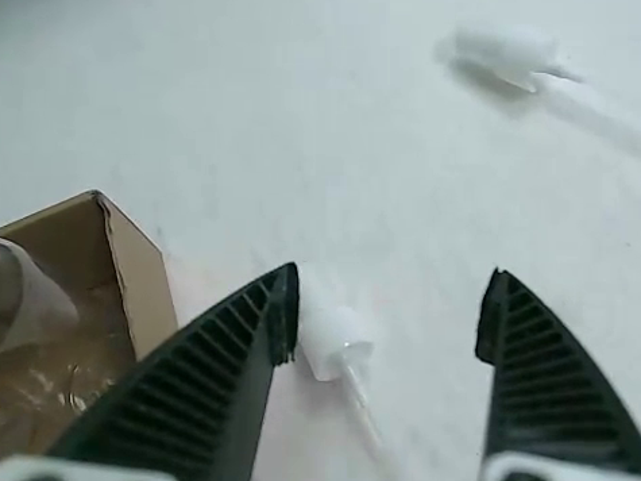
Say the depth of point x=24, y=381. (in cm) 25.0 centimeters
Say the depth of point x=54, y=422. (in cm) 24.4 centimeters
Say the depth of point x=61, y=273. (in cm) 25.0 centimeters
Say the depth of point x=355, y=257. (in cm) 25.5 centimeters
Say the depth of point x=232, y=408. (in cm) 9.9 centimeters
